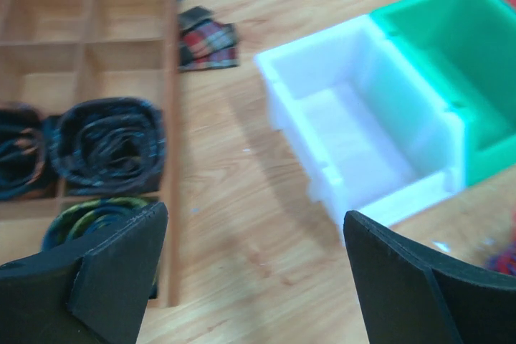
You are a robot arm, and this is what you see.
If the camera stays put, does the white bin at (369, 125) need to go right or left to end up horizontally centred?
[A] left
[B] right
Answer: A
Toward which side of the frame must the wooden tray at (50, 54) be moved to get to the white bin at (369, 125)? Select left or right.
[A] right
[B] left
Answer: A
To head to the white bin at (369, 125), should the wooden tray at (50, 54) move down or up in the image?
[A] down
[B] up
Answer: A
